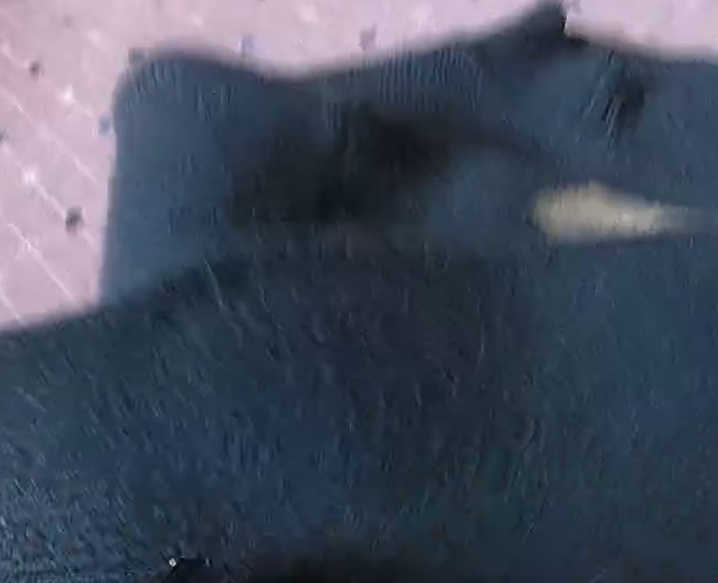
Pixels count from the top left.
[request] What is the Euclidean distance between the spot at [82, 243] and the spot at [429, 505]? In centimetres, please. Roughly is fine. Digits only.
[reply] 15
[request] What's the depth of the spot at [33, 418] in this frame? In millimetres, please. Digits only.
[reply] 127
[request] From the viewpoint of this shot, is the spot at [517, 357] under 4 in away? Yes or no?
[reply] no
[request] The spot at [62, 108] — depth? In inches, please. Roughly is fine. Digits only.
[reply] 10
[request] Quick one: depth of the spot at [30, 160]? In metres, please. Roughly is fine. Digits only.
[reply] 0.25
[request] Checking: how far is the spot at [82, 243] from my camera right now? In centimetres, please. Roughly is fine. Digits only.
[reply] 22
